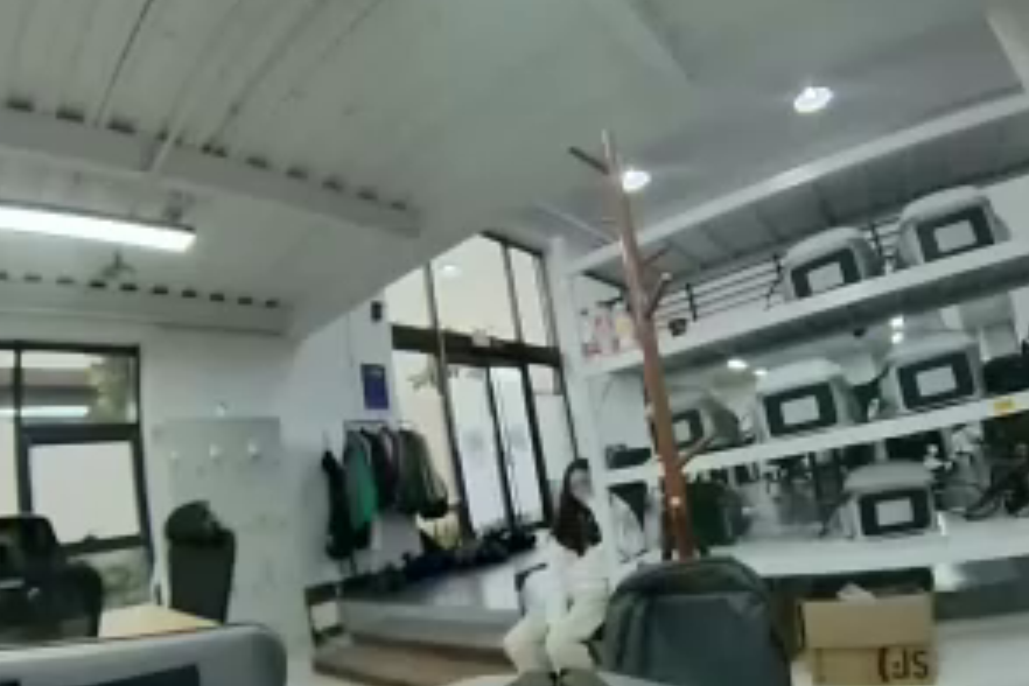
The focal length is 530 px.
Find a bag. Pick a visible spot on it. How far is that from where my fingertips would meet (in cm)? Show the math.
Where the fingertips would meet: at (522, 668), depth ≈ 10.7 cm
Bag: at (698, 628), depth ≈ 78.4 cm
Forward = object depth − fingertip depth = 78.4 − 10.7 = 67.7 cm
Right of the fingertips ≈ 23.1 cm
Down from the fingertips ≈ 27.4 cm
Straight-line distance = √(forward² + right² + down²) = √(67.7² + 23.1² + 27.4²) = 76.6 cm
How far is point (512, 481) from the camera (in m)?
6.839
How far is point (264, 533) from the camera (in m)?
3.475
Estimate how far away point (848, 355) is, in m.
1.969
